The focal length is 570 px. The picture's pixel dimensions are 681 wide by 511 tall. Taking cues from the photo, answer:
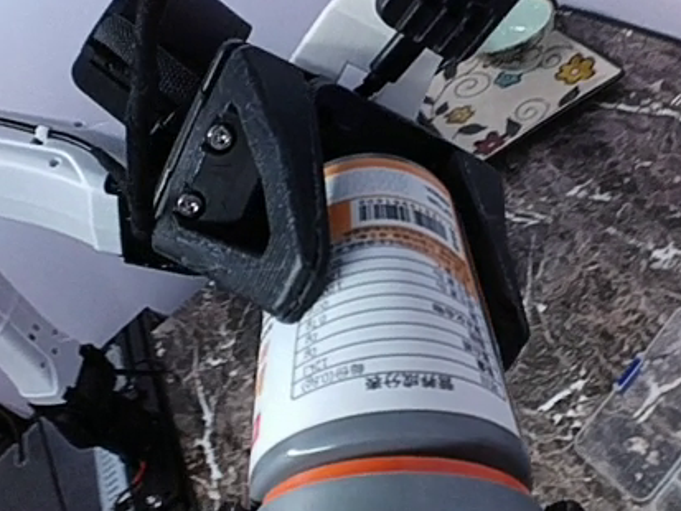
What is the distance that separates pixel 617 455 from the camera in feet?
1.10

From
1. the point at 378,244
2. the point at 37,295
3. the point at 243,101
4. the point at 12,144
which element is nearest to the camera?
the point at 378,244

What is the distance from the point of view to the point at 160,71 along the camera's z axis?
21.9 cm

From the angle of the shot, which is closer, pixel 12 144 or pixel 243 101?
pixel 243 101

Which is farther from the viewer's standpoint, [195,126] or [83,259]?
[83,259]

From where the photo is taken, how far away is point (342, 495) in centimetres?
7.7

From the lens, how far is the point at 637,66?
54.4cm

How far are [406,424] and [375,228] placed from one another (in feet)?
0.16

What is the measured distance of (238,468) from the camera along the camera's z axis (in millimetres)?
503

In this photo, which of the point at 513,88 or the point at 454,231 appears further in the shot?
the point at 513,88

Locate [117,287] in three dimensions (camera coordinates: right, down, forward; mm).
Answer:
(-304, 44, 732)

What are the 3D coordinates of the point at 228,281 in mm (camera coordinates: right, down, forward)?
(-26, 6, 131)

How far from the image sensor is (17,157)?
0.28 meters

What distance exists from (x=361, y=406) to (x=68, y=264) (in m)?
0.70

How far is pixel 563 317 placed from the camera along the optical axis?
424 millimetres

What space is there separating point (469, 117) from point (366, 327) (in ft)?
1.88

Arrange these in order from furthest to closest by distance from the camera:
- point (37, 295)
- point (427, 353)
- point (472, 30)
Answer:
1. point (37, 295)
2. point (472, 30)
3. point (427, 353)

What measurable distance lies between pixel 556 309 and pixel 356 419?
0.39 m

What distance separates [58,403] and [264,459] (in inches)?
18.07

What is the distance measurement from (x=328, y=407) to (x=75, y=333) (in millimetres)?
751

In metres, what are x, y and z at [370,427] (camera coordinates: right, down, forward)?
(0.004, 0.026, 0.083)

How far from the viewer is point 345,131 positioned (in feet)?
0.56

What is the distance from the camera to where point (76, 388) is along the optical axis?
1.563ft
